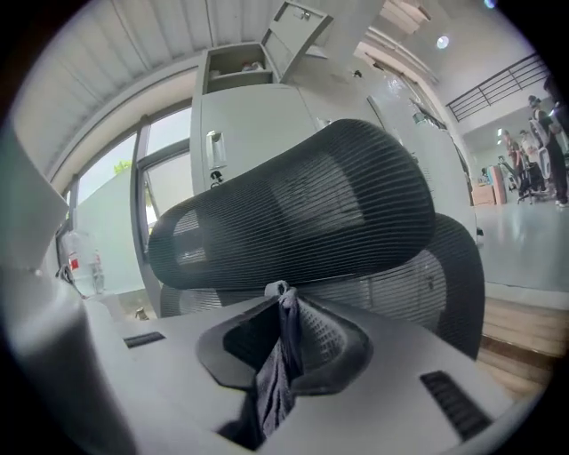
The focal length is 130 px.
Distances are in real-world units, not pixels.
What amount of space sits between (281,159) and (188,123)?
165.9 cm

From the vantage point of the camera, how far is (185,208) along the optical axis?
192mm

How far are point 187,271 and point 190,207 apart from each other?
0.102 m

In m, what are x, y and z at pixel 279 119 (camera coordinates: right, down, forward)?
(-0.022, -0.295, 0.304)

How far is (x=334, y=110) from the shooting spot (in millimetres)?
340

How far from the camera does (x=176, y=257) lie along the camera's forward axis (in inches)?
6.99

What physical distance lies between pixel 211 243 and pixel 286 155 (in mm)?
151

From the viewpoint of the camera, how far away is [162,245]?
0.174 meters

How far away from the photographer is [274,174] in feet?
0.501

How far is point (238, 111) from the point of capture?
0.286 metres

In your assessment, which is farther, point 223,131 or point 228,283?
point 223,131

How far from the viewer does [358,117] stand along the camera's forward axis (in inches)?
14.08

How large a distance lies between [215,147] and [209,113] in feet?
0.421

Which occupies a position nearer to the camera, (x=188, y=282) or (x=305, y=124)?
(x=188, y=282)

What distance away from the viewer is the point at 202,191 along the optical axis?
266 millimetres

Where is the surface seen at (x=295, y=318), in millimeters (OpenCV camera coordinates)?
(6, 70, 95)

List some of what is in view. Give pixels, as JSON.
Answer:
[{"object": "grey cloth", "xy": [276, 372]}]

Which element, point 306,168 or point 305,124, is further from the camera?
point 305,124
